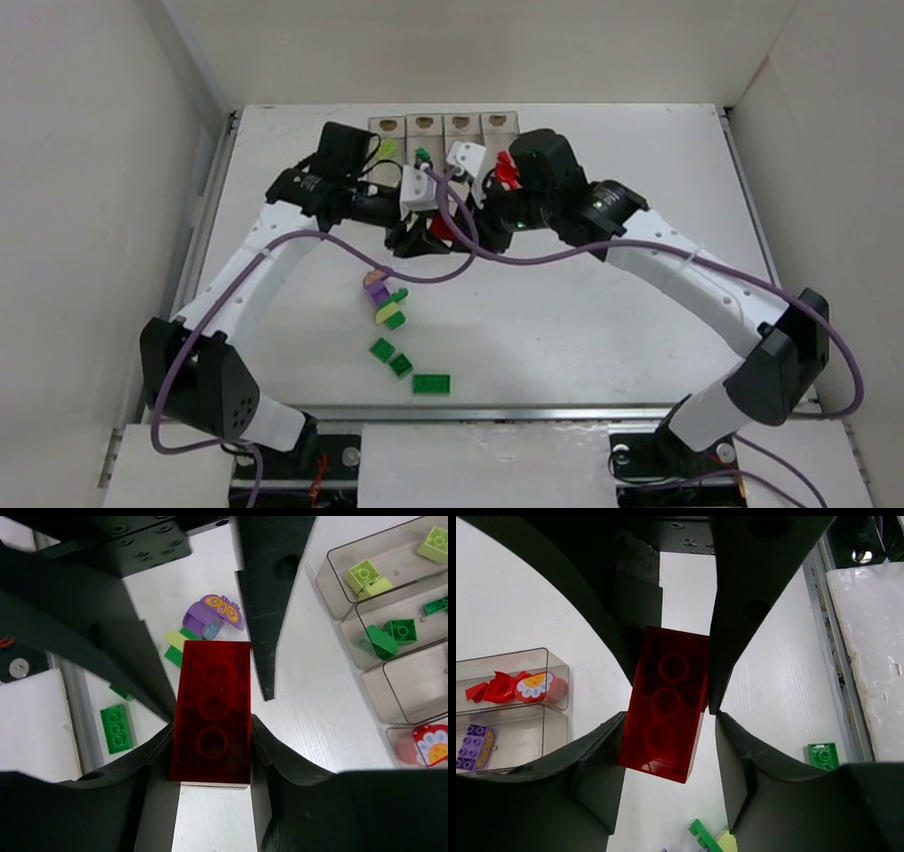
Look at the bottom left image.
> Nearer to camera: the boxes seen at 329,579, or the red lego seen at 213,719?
The red lego.
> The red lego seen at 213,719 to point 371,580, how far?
14.3 in.
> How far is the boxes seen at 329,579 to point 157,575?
9.8 in.
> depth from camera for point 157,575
16.5 in.
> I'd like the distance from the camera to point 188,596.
16.2 in.
